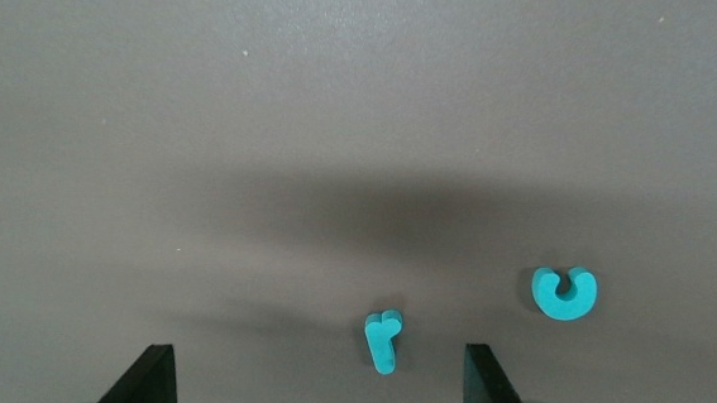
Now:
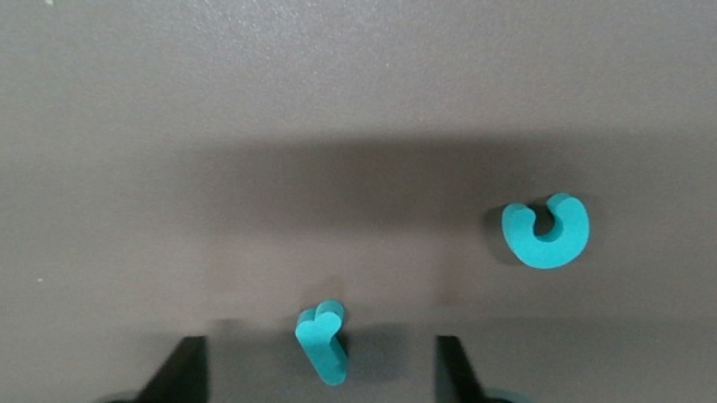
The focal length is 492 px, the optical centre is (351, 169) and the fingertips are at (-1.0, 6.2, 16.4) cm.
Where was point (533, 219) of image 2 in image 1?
[556, 282]
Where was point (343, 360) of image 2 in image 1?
[393, 356]
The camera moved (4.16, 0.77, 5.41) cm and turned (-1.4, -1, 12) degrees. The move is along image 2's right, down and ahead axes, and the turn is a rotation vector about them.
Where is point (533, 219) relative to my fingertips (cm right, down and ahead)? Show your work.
In image 1: (556, 282)
Lens distortion: small
With the camera's turn undone = (556, 282) rotated by (1.4, 1, -12) degrees = (583, 224)
Disparity in x = 583 - 533 = 50 px
Pixels from centre = 583 - 351 = 232 px
Depth = (focal length * move right - pixels from centre * move ahead) / disparity = (492 * 4.16 - 232 * 5.41) / 50 = (2046.72 - 1255.12) / 50 = 791.6 / 50 = 15.8 cm
Right of the camera = (x - centre x) * depth / focal length = (533 - 351) * 15.8 / 492 = 5.8 cm
Down from the camera = (y - centre y) * depth / focal length = (219 - 169) * 15.8 / 492 = 1.6 cm
Offset = (right, down, depth) - fingertips = (5.8, 1.6, 15.8) - (-1.0, 6.2, 16.4) = (6.8, -4.6, -0.6) cm
Between the fingers? no
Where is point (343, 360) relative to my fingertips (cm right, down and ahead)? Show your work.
In image 1: (393, 356)
Lens distortion: small
With the camera's turn undone = (393, 356) rotated by (1.4, 1, -12) degrees = (438, 329)
Disparity in x = 438 - 343 = 95 px
Pixels from centre = 438 - 351 = 87 px
Depth = (focal length * move right - pixels from centre * move ahead) / disparity = (492 * 4.16 - 87 * 5.41) / 95 = (2046.72 - 470.67) / 95 = 1576.05 / 95 = 16.6 cm
Right of the camera = (x - centre x) * depth / focal length = (343 - 351) * 16.6 / 492 = -0.3 cm
Down from the camera = (y - centre y) * depth / focal length = (360 - 169) * 16.6 / 492 = 6.4 cm
Offset = (right, down, depth) - fingertips = (-0.3, 6.4, 16.6) - (-1.0, 6.2, 16.4) = (0.7, 0.2, 0.2) cm
Between the fingers? yes
